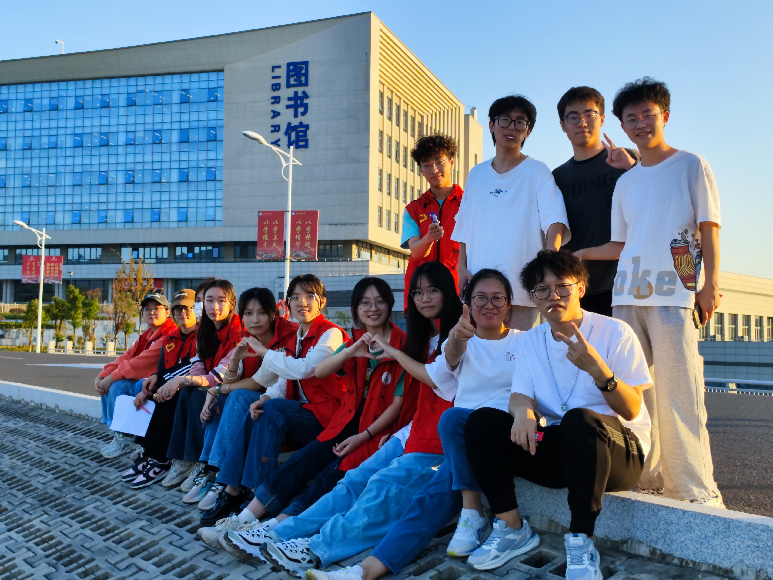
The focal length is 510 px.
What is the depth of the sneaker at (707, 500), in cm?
197.9
